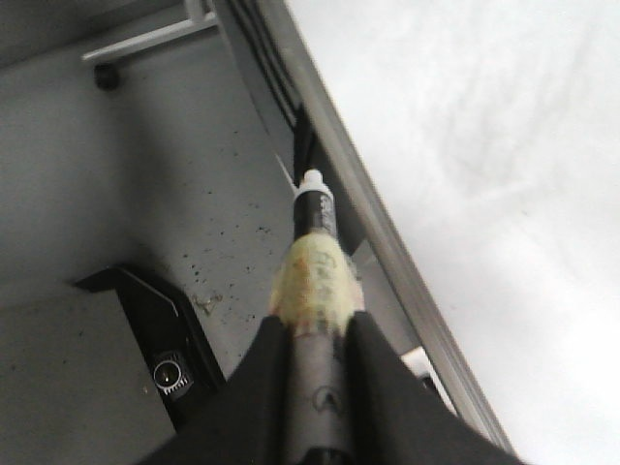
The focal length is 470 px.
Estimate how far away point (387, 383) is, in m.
0.080
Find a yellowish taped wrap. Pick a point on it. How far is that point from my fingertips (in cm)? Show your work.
Where the fingertips would meet: pixel (316, 351), depth ≈ 11.7 cm
Yellowish taped wrap: pixel (317, 295), depth ≈ 11.6 cm
Ahead = object depth − fingertip depth = 11.6 − 11.7 = -0.1 cm
Right of the fingertips ≈ 0.0 cm
Down from the fingertips ≈ -1.4 cm
Total distance = √(ahead² + right² + down²) = √((-0.1)² + 0.0² + (-1.4)²) = 1.4 cm
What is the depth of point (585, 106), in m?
0.207
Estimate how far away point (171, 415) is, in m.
0.846
